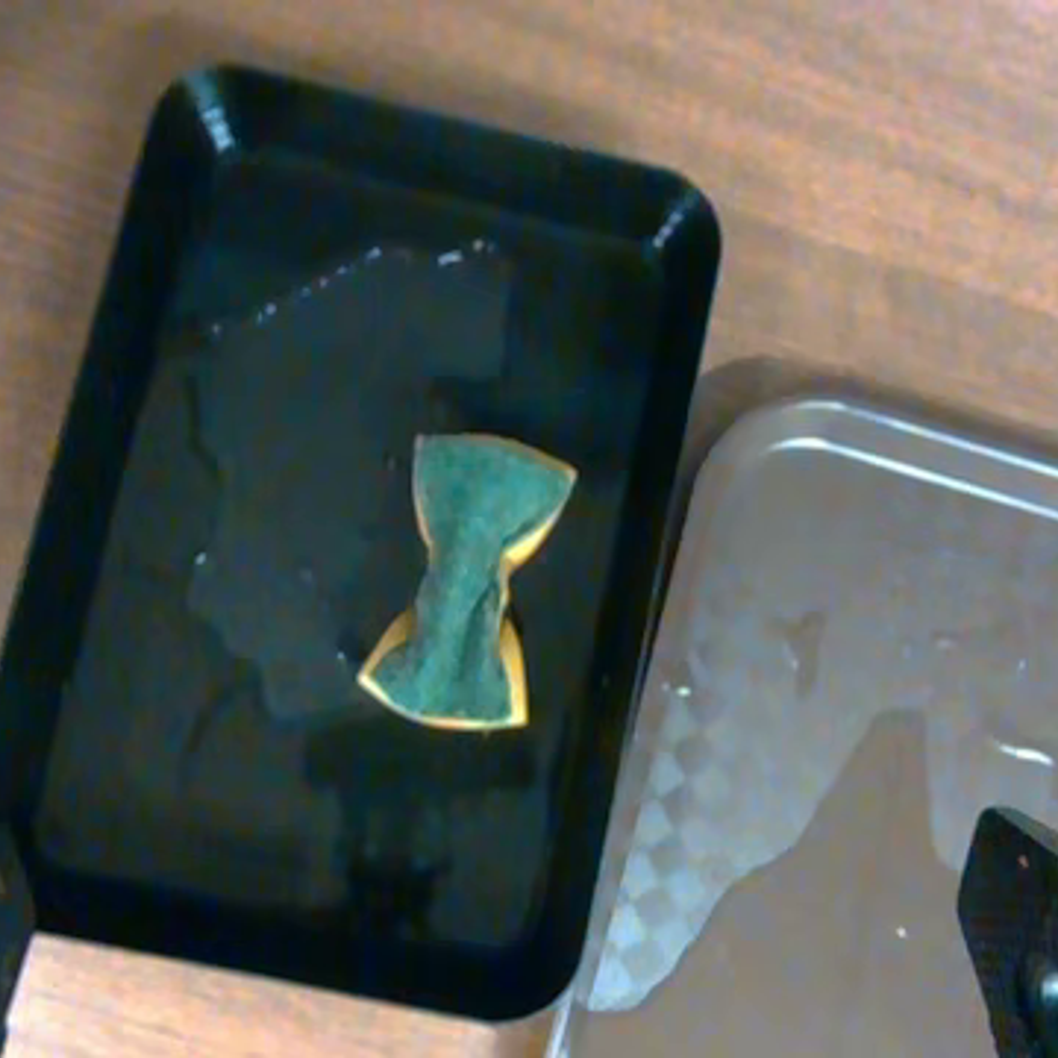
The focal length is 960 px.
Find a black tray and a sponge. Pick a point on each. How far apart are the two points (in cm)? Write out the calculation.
Black tray: at (398, 274), depth ≈ 34.4 cm
Sponge: at (445, 671), depth ≈ 30.0 cm
Gap across the image ≈ 13.8 cm
Depth gap = 34.4 - 30.0 = 4.4 cm
Total distance = √(gap across the image² + depth gap²) = √(13.8² + 4.4²) = 14.5 cm
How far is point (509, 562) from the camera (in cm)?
30.6
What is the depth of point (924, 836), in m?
0.335
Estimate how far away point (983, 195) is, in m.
0.368
